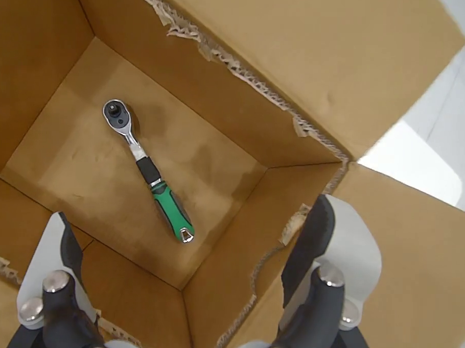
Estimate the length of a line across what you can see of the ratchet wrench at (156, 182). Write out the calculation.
Actual span ≈ 20.5 cm
Opposite edges: (109, 100), (190, 242)
Span in the image = √((190 - 109)² + (242 - 100)²) = 163 px
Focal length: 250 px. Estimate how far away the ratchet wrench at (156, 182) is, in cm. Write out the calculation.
Depth = focal length × actual span / span in the image = 250 × 20.5 / 163 = 31.4 cm
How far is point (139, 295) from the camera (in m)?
0.267
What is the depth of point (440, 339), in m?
0.156
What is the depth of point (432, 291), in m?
0.159
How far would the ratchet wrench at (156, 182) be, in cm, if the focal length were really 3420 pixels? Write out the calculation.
Depth = focal length × actual span / span in the image = 3420 × 20.5 / 163 = 430.1 cm
